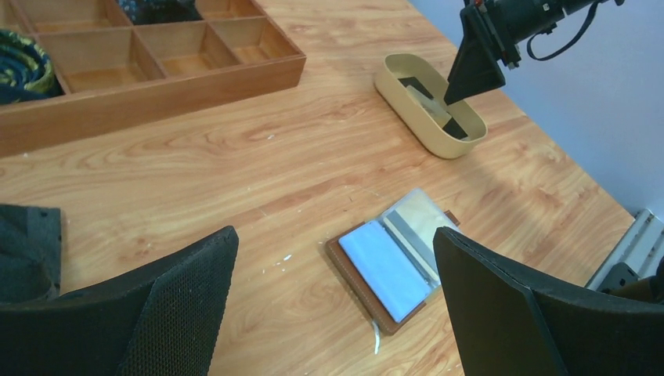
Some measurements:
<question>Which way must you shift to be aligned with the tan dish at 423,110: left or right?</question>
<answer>Right, judging by the image.</answer>
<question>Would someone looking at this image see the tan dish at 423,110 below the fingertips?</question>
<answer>No.</answer>
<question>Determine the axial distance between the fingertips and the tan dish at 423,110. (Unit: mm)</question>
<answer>Close to 303 mm.</answer>
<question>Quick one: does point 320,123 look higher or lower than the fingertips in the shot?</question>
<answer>Point 320,123 is higher in the shot.</answer>
